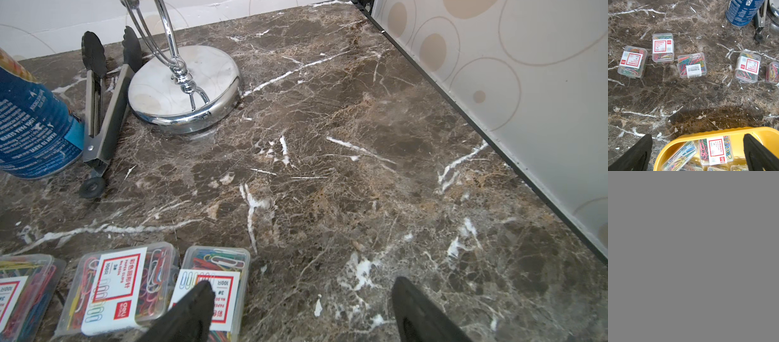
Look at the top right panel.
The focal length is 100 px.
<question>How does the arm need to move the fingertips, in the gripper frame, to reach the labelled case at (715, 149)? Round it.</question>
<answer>right: 4 cm, then down: 11 cm, then forward: 6 cm</answer>
